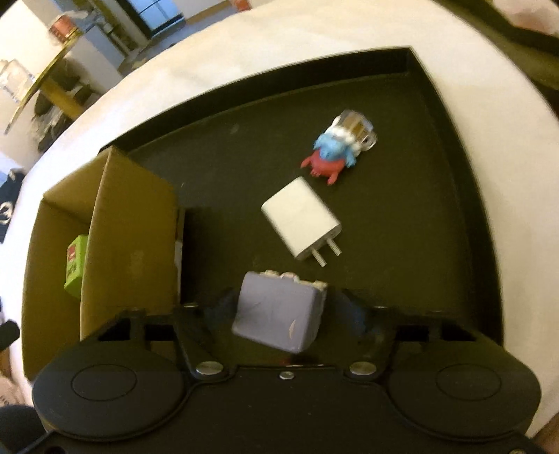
- For this image, is the camera closer to the spot at pixel (396,314) or not, when compared with the spot at pixel (489,177)? Answer yes or no.
- yes
- the spot at pixel (72,290) vs the spot at pixel (414,416), which is further away
- the spot at pixel (72,290)
- For this image, determine the depth of the spot at pixel (495,313).
- 11.1 cm
- From the camera's viewpoint, is the spot at pixel (300,313) closer in than the spot at pixel (122,419)? Answer yes or no.
- no
- How much distance lies between the spot at pixel (414,416) and the spot at pixel (495,313), point to point?
- 12.2 cm
